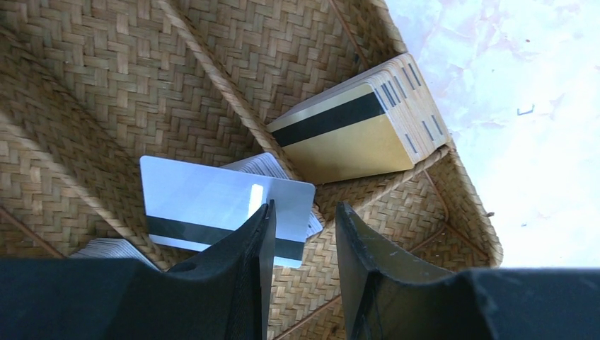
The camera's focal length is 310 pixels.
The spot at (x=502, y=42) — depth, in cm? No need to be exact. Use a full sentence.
Seen from the camera, the spot at (x=502, y=42) lies at a depth of 22 centimeters.
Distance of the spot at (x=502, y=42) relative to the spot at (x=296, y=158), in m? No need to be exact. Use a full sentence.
The direct distance between the spot at (x=296, y=158) and the spot at (x=502, y=42) works out to 0.17 meters.
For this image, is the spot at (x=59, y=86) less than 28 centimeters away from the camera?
yes
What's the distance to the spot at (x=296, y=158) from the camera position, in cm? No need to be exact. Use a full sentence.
The range from the camera to the spot at (x=296, y=158) is 21 centimeters.
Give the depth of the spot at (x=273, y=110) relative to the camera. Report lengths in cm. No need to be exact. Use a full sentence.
The spot at (x=273, y=110) appears at a camera distance of 21 centimeters.
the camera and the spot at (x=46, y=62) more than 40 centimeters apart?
no
